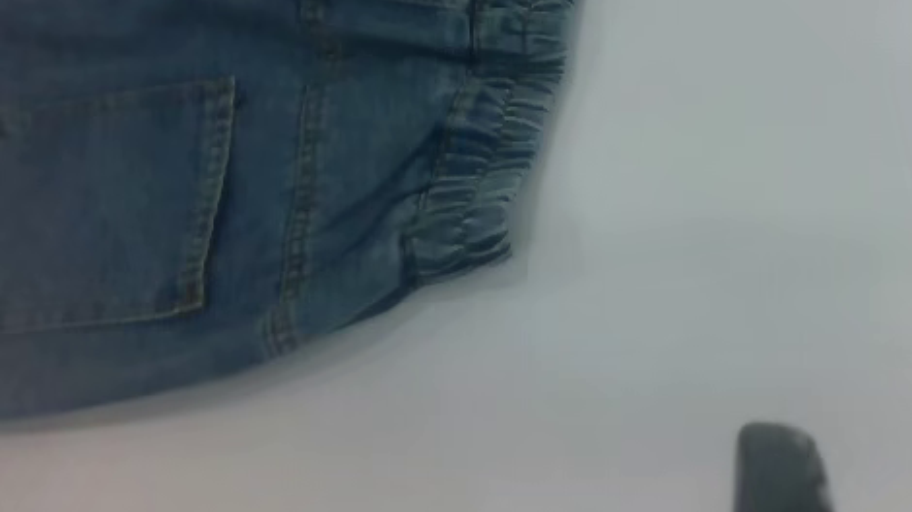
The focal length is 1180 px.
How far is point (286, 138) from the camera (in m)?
0.518
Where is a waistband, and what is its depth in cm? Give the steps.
Location: (509, 84)
Edges: (470, 70), (552, 95)
Span in pixels = sqrt((552 - 470)^2 + (95 - 70)^2) = 86 px
Actual span ≈ 4.0 cm
Distance = focal length * actual span / span in pixels = 1180 * 4.0 / 86 = 54.9 cm
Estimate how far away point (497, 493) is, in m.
0.427
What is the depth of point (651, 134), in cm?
50.3
